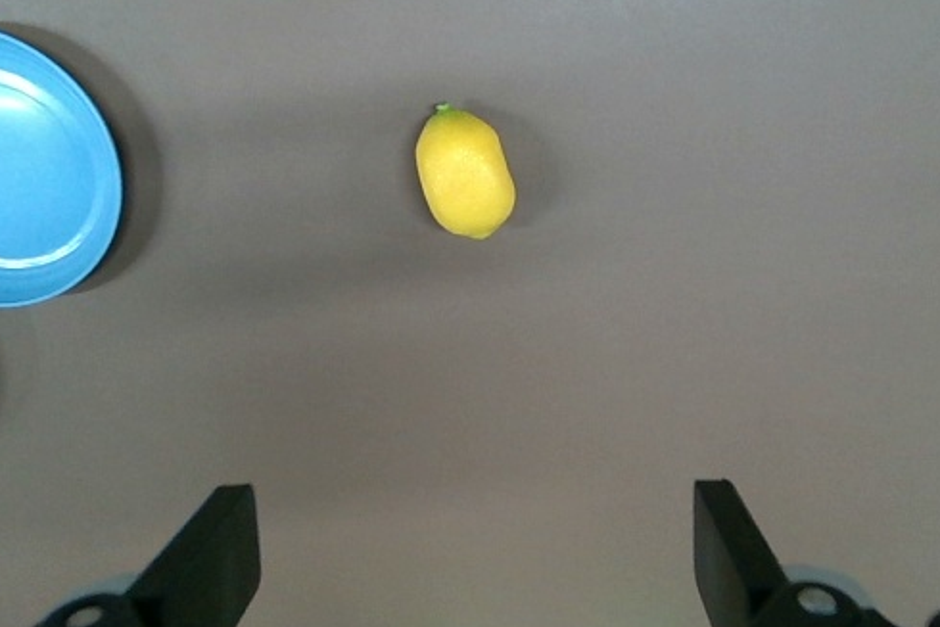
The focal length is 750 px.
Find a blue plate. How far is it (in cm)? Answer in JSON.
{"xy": [12, 156], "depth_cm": 51.5}
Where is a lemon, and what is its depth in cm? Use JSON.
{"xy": [459, 156], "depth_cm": 47.2}
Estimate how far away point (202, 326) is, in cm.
56.1
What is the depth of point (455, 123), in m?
0.481
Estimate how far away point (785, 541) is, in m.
0.619
